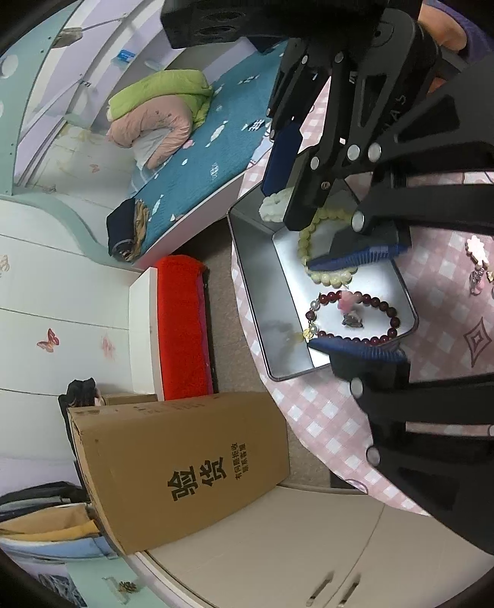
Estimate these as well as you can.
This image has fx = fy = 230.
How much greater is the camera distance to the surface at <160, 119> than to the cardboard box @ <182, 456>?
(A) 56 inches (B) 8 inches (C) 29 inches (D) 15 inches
(D)
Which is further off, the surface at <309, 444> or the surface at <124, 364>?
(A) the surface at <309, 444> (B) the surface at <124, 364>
(B)
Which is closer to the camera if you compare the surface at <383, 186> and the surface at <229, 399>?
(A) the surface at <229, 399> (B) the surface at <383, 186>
(B)
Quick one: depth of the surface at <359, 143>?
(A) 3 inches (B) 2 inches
(A)
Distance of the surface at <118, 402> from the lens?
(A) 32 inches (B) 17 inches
(A)
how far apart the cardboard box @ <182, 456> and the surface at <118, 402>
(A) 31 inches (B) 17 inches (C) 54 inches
(B)
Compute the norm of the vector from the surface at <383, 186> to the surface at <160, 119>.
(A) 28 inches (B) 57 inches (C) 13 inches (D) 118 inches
(B)
